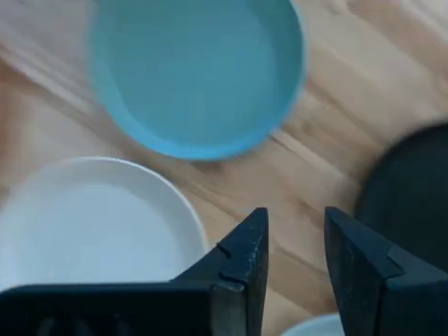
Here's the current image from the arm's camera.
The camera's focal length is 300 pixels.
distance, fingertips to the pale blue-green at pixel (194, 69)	21.6 cm
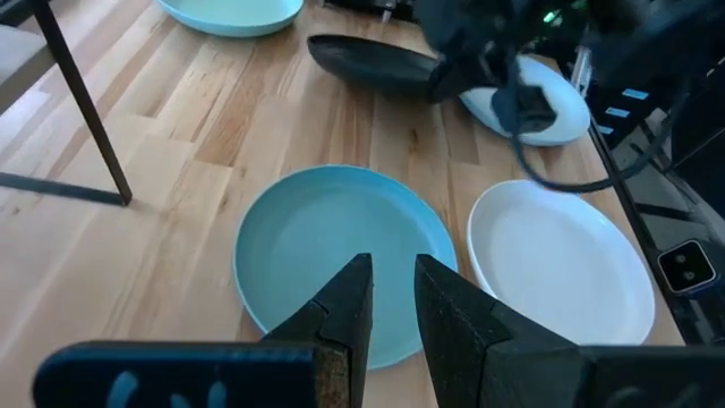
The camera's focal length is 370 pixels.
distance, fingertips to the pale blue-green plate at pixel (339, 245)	22.1 cm
